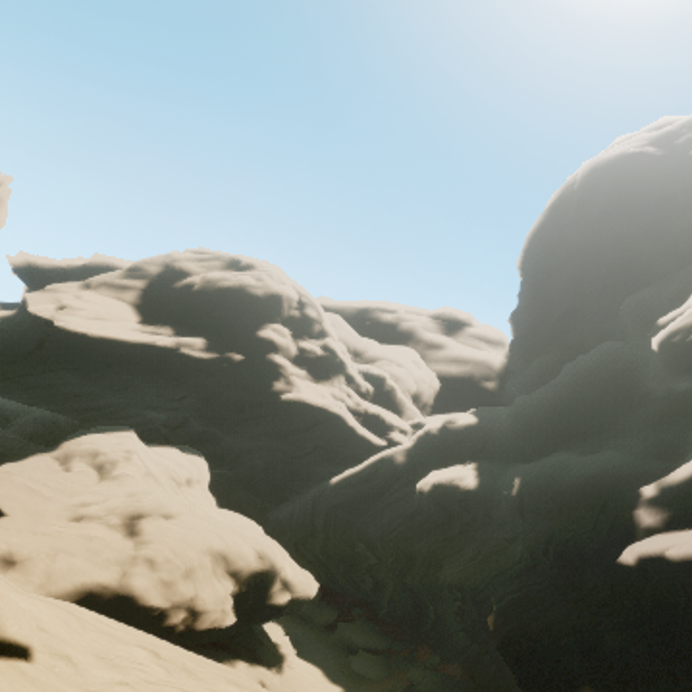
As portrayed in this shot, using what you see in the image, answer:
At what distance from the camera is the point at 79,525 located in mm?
28511

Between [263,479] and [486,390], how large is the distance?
3383 centimetres

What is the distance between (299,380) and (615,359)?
25382 millimetres

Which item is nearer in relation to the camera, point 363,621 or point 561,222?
point 363,621

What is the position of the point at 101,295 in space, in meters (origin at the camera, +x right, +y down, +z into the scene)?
(-17.54, -3.25, 47.58)

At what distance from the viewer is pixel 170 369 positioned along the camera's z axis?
1803 inches

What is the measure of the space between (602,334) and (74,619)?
190 feet

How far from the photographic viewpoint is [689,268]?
144ft

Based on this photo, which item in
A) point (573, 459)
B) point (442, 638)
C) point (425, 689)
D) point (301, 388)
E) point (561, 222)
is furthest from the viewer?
point (561, 222)

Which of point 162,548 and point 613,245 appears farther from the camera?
point 613,245

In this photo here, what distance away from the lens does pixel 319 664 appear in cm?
3543

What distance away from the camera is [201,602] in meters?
27.1

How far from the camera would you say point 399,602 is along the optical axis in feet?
134

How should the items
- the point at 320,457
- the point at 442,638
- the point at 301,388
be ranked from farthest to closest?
the point at 320,457 → the point at 301,388 → the point at 442,638

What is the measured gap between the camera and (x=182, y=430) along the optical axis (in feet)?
173

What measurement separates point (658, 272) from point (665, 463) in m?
31.0

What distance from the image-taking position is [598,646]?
22.5 metres

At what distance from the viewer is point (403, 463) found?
48.4 metres

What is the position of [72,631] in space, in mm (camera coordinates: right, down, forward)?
(-3789, 4008, 8510)

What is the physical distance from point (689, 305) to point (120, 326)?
37177mm

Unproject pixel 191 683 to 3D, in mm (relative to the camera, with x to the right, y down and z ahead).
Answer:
(-2077, 4588, 8033)

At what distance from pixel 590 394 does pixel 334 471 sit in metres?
26.3
